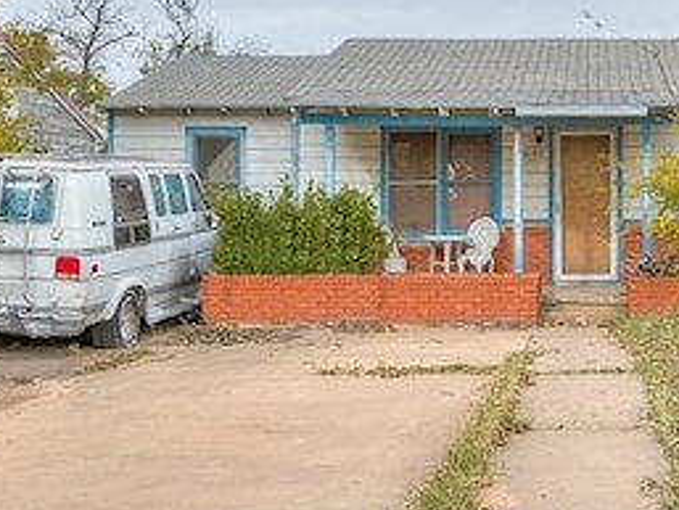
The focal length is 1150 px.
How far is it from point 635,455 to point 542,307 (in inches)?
299

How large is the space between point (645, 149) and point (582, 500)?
979 cm

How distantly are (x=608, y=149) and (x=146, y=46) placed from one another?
29.0 metres

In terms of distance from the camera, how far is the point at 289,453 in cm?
703

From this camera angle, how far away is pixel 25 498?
6.19m

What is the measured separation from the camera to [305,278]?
548 inches

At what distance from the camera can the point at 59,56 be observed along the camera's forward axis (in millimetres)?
28284

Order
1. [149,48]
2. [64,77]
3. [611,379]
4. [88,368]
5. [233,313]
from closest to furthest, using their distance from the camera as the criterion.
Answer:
[611,379], [88,368], [233,313], [64,77], [149,48]

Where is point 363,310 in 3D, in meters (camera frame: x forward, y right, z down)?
(13.88, 0.30, 0.65)

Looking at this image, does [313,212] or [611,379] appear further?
[313,212]

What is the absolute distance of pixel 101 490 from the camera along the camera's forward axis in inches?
248

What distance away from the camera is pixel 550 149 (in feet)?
52.3

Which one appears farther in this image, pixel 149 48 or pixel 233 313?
pixel 149 48

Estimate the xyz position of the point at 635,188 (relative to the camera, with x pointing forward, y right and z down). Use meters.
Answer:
(13.93, 3.66, -0.81)

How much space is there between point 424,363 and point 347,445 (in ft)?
11.8

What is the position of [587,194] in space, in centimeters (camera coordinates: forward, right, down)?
(1604, 352, -85)

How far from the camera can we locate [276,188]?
56.3 feet

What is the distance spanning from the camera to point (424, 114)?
15.5 meters

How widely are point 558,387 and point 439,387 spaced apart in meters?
0.96

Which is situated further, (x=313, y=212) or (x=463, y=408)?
(x=313, y=212)

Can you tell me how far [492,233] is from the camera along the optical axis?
15.2m

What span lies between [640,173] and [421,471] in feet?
33.5

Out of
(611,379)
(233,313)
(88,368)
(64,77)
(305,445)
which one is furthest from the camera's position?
(64,77)
